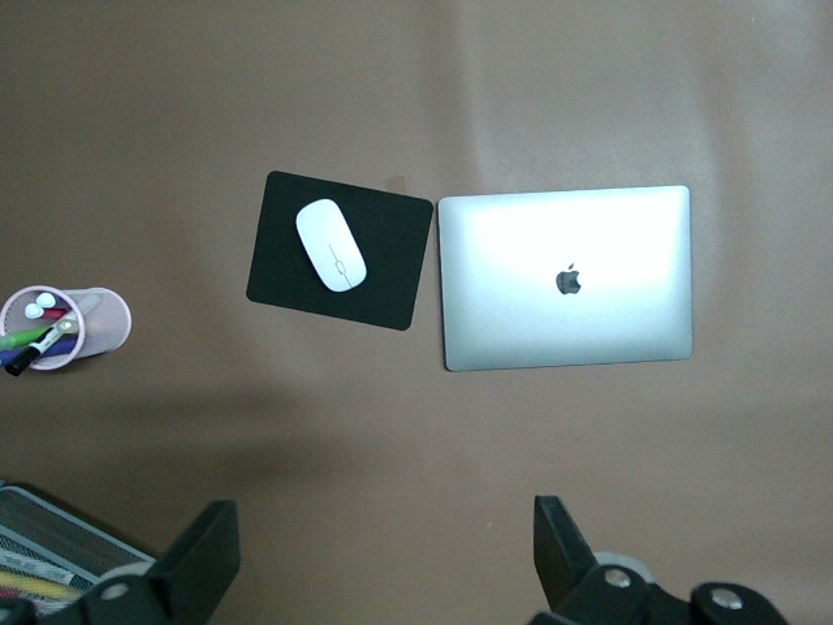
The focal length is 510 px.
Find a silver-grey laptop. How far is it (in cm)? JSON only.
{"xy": [562, 276], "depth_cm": 61.0}
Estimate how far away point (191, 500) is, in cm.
64.4
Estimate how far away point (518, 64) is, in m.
0.600
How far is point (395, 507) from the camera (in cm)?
64.0
